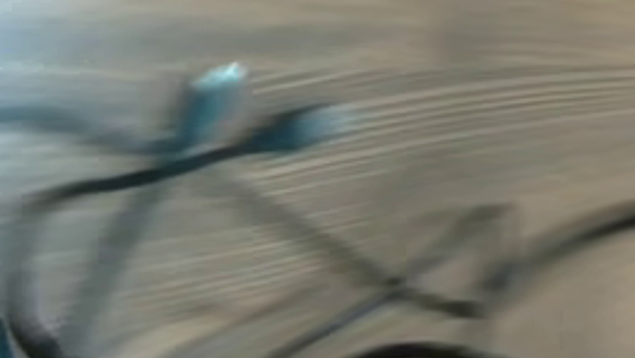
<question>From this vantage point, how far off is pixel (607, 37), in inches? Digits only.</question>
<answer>18.2</answer>
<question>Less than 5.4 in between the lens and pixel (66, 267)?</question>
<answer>no</answer>
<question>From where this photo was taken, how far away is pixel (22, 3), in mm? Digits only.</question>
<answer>256</answer>
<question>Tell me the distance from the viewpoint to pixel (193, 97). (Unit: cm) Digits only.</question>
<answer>29.5</answer>
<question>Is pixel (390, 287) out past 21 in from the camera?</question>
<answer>no</answer>
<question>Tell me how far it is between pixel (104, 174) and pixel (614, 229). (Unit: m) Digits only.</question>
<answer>0.326</answer>
